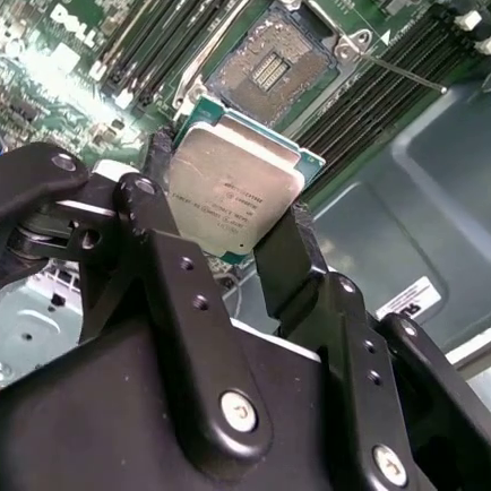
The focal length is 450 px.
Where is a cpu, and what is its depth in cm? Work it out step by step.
Position in the image: (235, 188)
Edges: (173, 152), (282, 215)
Apparent size = √((282 - 173)² + (215 - 152)²) = 126 px
Physical size ≈ 4.3 cm
Depth = focal length × physical size / apparent size = 450 × 4.3 / 126 = 15.4 cm
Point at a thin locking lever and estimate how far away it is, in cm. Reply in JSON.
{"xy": [399, 68], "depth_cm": 25.8}
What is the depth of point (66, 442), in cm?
5.4
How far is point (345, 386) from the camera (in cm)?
8.1
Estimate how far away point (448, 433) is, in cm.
9.2
